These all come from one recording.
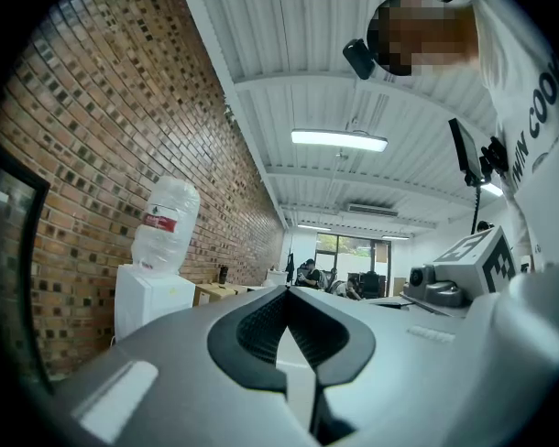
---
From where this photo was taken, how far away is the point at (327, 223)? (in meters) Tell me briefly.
Maybe 4.54 meters.
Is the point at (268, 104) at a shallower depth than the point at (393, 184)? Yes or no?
Yes.
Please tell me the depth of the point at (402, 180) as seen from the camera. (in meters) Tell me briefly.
About 2.22 meters from the camera.
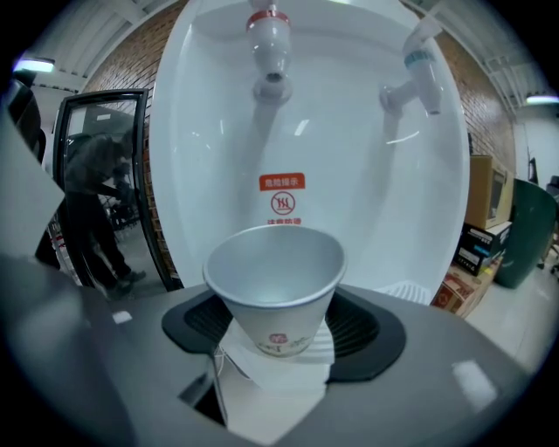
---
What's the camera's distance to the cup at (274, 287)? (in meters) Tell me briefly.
The cup at (274, 287) sits about 0.10 meters away.
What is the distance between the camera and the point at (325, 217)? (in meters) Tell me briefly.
It's 0.26 meters away.
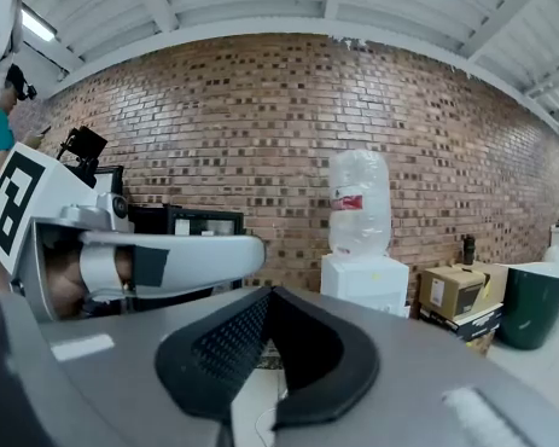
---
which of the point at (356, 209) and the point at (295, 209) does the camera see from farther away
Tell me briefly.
It would be the point at (295, 209).
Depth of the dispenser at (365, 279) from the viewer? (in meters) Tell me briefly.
Approximately 0.63 meters.
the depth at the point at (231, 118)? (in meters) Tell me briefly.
Estimated at 1.01 meters.
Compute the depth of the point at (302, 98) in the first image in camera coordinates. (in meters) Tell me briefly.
It's 1.37 meters away.
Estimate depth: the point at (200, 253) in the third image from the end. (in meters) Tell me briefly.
1.19 meters from the camera.
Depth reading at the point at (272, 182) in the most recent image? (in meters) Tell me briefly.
Roughly 1.03 meters.
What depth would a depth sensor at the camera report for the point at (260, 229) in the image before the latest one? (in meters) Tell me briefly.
Close to 0.09 meters.
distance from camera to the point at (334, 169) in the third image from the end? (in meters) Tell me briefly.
Its depth is about 2.34 meters.
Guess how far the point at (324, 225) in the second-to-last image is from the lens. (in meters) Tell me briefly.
It's 0.27 meters away.
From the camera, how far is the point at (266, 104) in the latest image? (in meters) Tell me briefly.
Approximately 1.01 meters.
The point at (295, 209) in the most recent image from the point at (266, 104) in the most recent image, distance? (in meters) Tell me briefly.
0.70 meters or so.
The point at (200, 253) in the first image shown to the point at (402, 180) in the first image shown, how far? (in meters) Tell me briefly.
About 3.66 meters.
